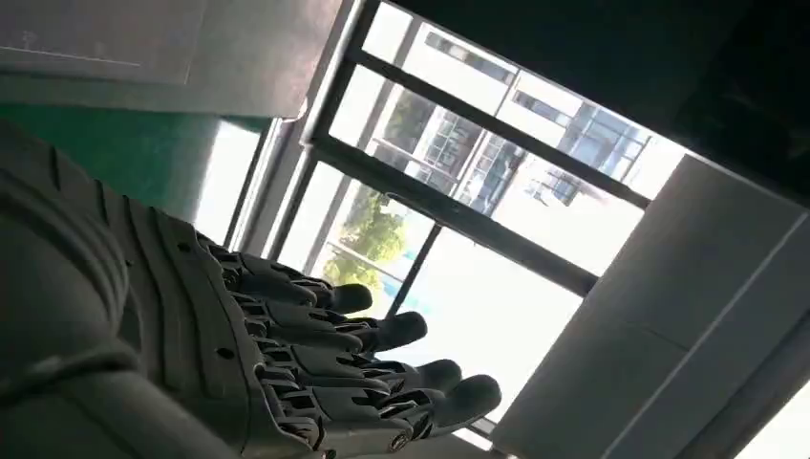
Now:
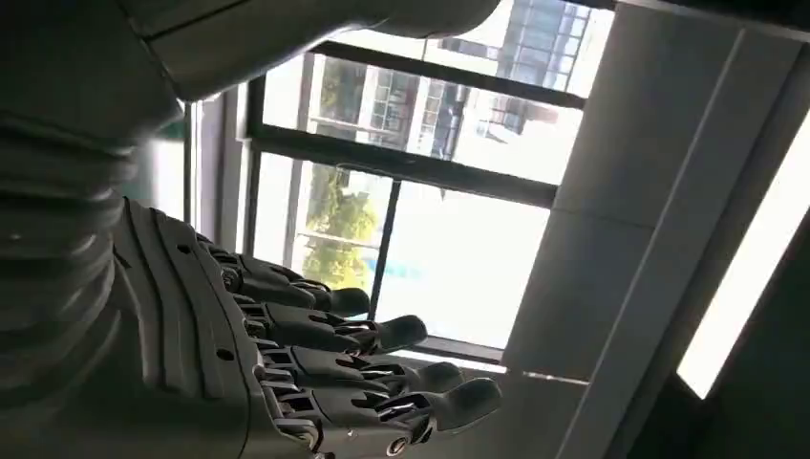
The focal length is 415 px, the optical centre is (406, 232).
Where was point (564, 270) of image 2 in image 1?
[581, 364]
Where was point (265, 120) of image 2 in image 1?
[331, 131]
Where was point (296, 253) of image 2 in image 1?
[319, 261]
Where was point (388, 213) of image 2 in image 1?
[422, 249]
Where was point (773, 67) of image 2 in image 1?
out of view
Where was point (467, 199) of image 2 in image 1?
[501, 260]
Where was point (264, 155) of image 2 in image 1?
[319, 164]
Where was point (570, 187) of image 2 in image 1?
[610, 283]
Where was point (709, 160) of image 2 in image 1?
[765, 299]
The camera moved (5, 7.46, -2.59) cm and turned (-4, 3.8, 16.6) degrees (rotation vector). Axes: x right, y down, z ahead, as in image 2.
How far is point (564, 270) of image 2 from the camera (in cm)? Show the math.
Match in image 1: (581, 364)
Lens distortion: small
Corrected for the turn = (581, 364) rotated by (4, -3.8, -16.6) degrees = (572, 281)
Shift in y = 281 - 270 = 11 px
Pixels from centre = 281 - 232 = 49 px
Depth = (focal length · move down - pixels from centre · move ahead) / shift = (415 · 7.46 - 49 · (-2.59)) / 11 = (3095.9 - (-126.91)) / 11 = 3222.81 / 11 = 293.0 cm
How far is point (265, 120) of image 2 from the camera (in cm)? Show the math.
Match in image 1: (331, 131)
Lens distortion: small
Corrected for the turn = (331, 131) rotated by (4, -3.8, -16.6) degrees = (270, 129)
Shift in y = 129 - 120 = 9 px, too small to triangulate
Depth by eye ≈ 290.9 cm
